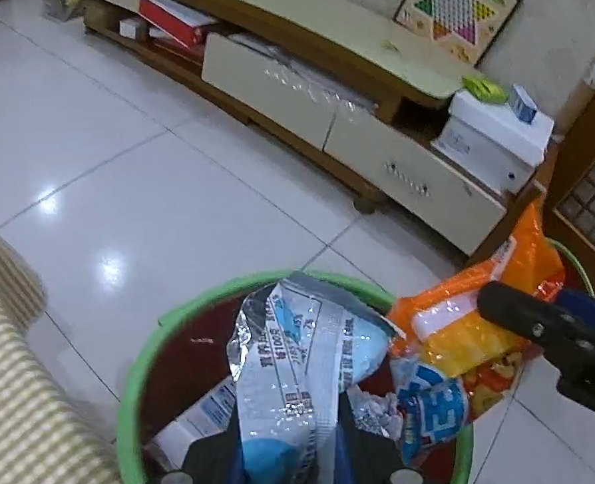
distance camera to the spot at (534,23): 88.7cm.
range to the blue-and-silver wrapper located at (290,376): 10.2cm.
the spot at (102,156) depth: 102.5cm.
